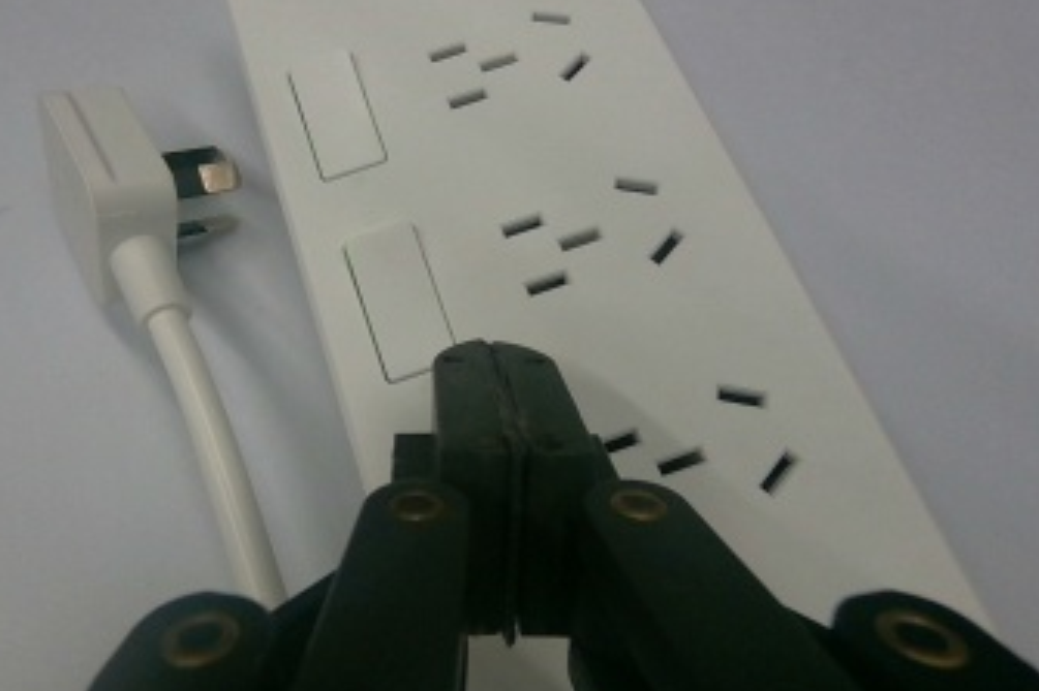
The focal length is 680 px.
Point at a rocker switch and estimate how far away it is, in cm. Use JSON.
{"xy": [395, 302], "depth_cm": 12.5}
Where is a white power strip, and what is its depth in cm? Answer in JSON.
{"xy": [643, 280], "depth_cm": 12.2}
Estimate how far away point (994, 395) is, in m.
0.133
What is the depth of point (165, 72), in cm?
18.3
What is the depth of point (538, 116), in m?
0.136
